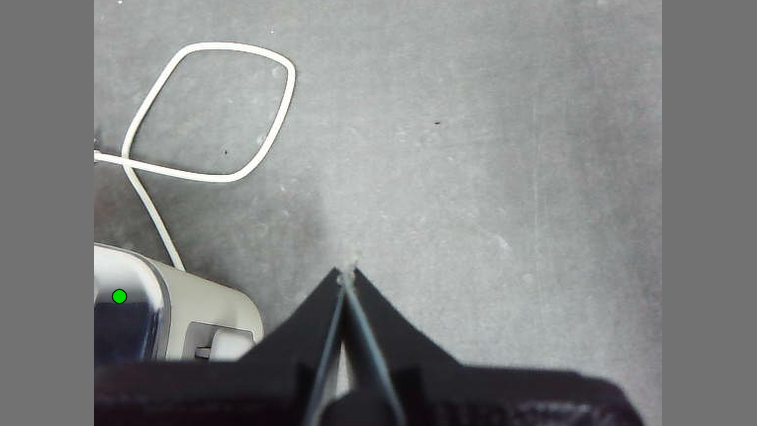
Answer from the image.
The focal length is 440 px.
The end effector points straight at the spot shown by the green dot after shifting 12.8cm to the left and 7.0cm down.
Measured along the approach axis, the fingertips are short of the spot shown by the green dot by 9.3cm.
